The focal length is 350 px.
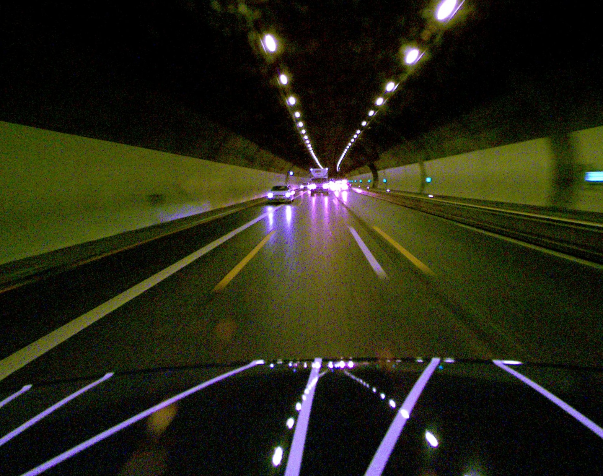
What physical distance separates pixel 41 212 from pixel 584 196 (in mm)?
17392

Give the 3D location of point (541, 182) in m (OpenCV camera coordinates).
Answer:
(10.91, -2.47, 15.00)

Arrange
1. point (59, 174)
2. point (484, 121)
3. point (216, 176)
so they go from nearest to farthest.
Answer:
point (59, 174) → point (484, 121) → point (216, 176)

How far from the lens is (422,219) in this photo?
1391 cm

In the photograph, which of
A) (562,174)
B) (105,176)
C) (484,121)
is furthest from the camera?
(484,121)

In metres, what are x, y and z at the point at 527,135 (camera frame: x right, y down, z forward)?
(10.50, -4.71, 15.08)

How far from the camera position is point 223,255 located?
339 inches

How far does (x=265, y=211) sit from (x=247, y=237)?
31.1ft

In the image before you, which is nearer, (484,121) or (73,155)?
(73,155)

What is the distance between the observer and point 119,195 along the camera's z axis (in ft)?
39.6

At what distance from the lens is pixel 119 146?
11.5m

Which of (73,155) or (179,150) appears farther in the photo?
(179,150)

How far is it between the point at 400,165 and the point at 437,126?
18.9 m

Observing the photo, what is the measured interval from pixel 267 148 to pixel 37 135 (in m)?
25.8

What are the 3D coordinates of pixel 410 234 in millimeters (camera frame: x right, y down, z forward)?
(3335, -117, 10497)

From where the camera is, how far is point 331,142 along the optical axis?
5641 cm

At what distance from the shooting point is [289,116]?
2753cm

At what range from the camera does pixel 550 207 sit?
1430cm

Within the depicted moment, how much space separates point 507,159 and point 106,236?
60.8ft

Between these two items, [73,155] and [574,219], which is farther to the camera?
[574,219]

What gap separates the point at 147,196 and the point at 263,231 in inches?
206

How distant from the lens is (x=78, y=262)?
26.9 ft

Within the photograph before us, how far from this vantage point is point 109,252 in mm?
9240
